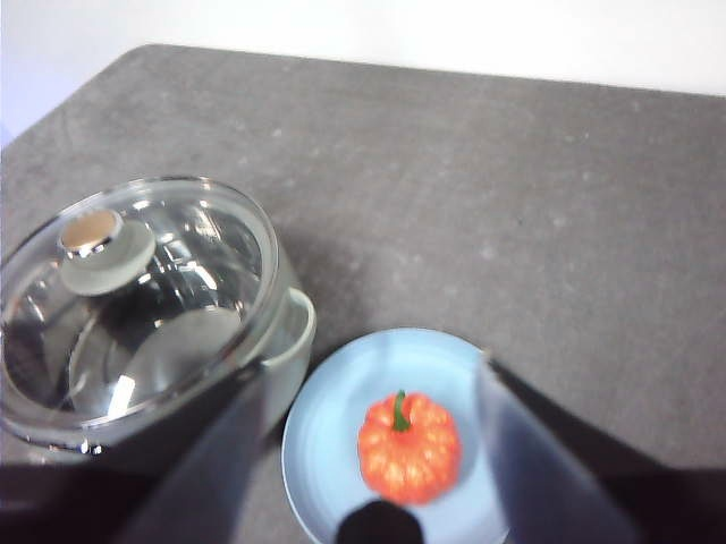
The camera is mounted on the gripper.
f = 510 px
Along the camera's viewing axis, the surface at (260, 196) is 64.9 centimetres out.
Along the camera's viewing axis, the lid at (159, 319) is 51.8 centimetres out.
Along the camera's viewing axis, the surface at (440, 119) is 70.6 centimetres out.
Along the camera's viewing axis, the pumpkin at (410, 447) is 36.6 centimetres out.
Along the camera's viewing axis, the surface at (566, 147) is 63.2 centimetres out.
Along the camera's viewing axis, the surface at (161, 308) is 51.6 centimetres out.
